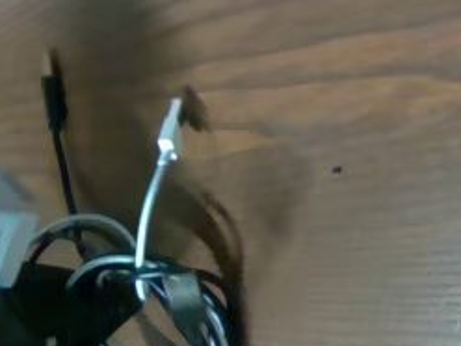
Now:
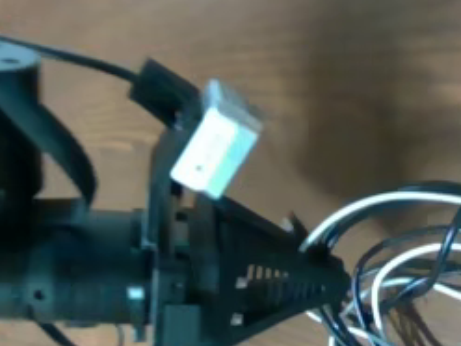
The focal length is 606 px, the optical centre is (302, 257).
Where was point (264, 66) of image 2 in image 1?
[42, 119]
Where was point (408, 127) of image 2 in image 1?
[189, 183]
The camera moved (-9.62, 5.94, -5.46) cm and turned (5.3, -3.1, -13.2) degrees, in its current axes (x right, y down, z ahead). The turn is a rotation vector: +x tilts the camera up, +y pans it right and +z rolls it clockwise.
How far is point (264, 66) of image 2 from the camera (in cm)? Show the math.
In image 1: (42, 119)
Lens distortion: small
Corrected for the turn = (42, 119) rotated by (-5.3, 3.1, 13.2) degrees = (115, 129)
Shift in x = 115 − 264 = -149 px
Pixels from centre = 115 − 302 = -187 px
Depth = (focal length × move right − pixels from centre × move ahead) / shift = (606 × (-9.62) − (-187) × (-5.46)) / (-149) = (-5829.72 − 1021.02) / (-149) = -6850.74 / (-149) = 46.0 cm
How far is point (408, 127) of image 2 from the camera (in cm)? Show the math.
In image 1: (189, 183)
Lens distortion: small
Corrected for the turn = (189, 183) rotated by (-5.3, 3.1, 13.2) degrees = (236, 220)
Shift in x = 236 − 408 = -172 px
Pixels from centre = 236 − 302 = -66 px
Depth = (focal length × move right − pixels from centre × move ahead) / shift = (606 × (-9.62) − (-66) × (-5.46)) / (-172) = (-5829.72 − 360.36) / (-172) = -6190.08 / (-172) = 36.0 cm
